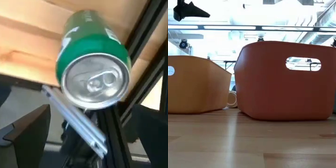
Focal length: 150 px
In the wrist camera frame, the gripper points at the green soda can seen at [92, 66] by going up.
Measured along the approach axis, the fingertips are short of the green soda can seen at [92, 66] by 1.3 centimetres.
